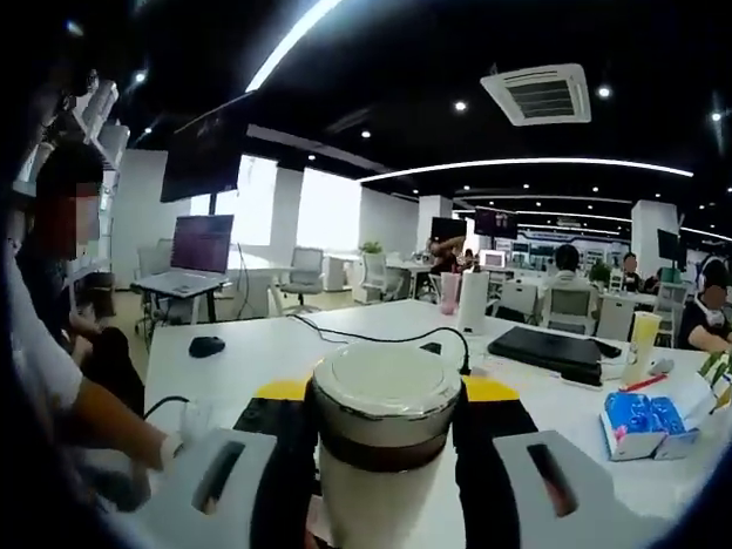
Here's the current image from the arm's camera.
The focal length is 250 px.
Prompt: What's the camera depth reading for the black laptop seen at (551, 346) in centimetres? Just the number.
Response: 53.0

Prompt: Depth estimate for pixel (278, 224), please. I need it in centimetres. Just the number.
Response: 465.2

Prompt: distance from pixel (452, 94) to the black laptop seen at (551, 346) in centimetres? Just the number.
Response: 293.1

Prompt: What depth would a depth sensor at the camera report for pixel (447, 388) in centimetres? Just the number.
Response: 8.3

Prompt: I want to know how far pixel (483, 366) is from the camera. I need it in centimetres. Just the number.
Response: 53.0

Prompt: pixel (191, 273) vs pixel (580, 238), which is further away
Response: pixel (580, 238)

Prompt: Estimate the camera's range to pixel (452, 94). I need it in centimetres. Just the number.
Response: 222.8

